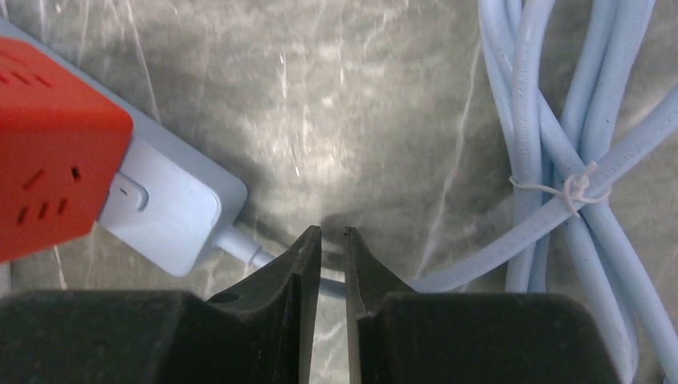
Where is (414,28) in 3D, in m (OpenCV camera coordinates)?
(0.027, -0.062, 0.132)

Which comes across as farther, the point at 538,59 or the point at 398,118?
the point at 398,118

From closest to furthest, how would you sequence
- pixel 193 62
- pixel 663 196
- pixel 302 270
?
pixel 302 270 < pixel 663 196 < pixel 193 62

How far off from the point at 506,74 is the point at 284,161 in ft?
0.307

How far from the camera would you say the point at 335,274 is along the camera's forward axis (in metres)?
0.159

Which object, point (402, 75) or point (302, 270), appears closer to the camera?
point (302, 270)

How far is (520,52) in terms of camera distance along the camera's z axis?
0.112m

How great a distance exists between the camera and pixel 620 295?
0.119m

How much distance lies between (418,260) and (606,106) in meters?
0.088

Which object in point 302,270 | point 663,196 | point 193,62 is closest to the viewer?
point 302,270

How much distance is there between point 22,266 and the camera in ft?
0.643

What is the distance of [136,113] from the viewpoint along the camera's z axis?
0.149m

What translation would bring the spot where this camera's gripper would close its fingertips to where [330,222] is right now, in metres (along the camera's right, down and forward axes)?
(-0.001, -0.004, 0.005)

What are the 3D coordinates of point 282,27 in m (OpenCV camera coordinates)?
(-0.026, -0.067, 0.142)

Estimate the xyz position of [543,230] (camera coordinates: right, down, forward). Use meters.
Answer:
(0.066, 0.014, 0.115)

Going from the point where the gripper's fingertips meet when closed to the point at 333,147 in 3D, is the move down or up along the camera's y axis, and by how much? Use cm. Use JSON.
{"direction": "up", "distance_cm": 3.7}

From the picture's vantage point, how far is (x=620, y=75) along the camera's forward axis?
0.363 ft

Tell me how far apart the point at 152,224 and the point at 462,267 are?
0.406 ft

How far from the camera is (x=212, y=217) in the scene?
5.31 inches

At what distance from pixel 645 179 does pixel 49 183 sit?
20.7cm

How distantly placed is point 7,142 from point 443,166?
138mm

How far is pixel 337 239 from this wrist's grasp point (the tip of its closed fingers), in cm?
0.7

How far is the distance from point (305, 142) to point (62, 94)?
0.279 feet

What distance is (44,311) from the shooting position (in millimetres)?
32

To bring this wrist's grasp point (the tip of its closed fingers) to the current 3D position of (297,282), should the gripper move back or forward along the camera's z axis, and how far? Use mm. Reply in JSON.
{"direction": "back", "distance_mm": 63}

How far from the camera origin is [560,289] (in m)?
0.141

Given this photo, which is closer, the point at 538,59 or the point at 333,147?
the point at 538,59
